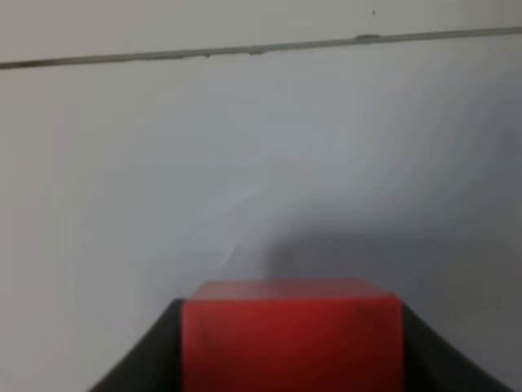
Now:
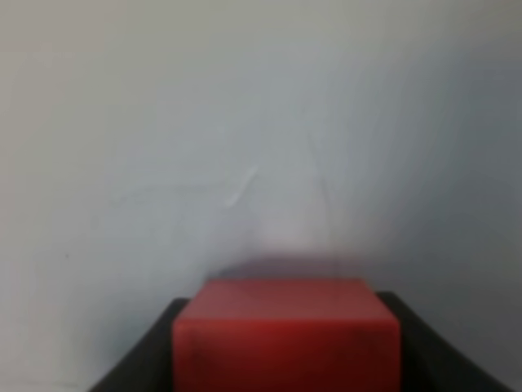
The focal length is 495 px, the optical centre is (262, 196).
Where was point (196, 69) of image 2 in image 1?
[195, 177]
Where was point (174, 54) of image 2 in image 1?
[179, 167]
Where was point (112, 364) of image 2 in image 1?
on the gripper
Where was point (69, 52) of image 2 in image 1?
[103, 166]
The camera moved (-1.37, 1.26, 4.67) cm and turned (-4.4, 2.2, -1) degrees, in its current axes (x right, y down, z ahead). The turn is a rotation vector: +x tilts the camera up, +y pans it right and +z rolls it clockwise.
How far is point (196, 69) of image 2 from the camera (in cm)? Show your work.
In image 1: (195, 177)
Lens distortion: small
Without the rotation = (195, 177) rotated by (4.4, -2.2, 1) degrees = (176, 137)
Shift in y = 137 - 69 = 68 px
Pixels from centre = 137 - 196 = -59 px
Depth = (focal length * move down - pixels from centre * move ahead) / shift = (495 * 1.26 - (-59) * 4.67) / 68 = (623.7 - (-275.53)) / 68 = 899.23 / 68 = 13.2 cm
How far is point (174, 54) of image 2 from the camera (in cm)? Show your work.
In image 1: (179, 167)
Lens distortion: small
Without the rotation = (179, 167) rotated by (4.4, -2.2, 1) degrees = (159, 127)
Shift in y = 127 - 54 = 73 px
Pixels from centre = 127 - 196 = -69 px
Depth = (focal length * move down - pixels from centre * move ahead) / shift = (495 * 1.26 - (-69) * 4.67) / 73 = (623.7 - (-322.23)) / 73 = 945.93 / 73 = 13.0 cm
